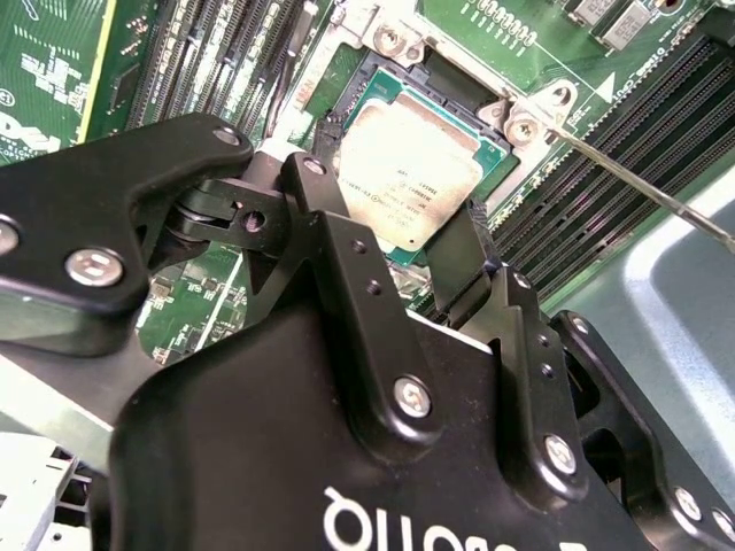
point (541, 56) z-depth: 124 millimeters
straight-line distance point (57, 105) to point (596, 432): 174 millimeters
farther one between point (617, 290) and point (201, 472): point (617, 290)
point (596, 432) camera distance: 106 millimeters
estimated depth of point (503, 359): 98 millimeters
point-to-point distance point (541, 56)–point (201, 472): 128 millimeters
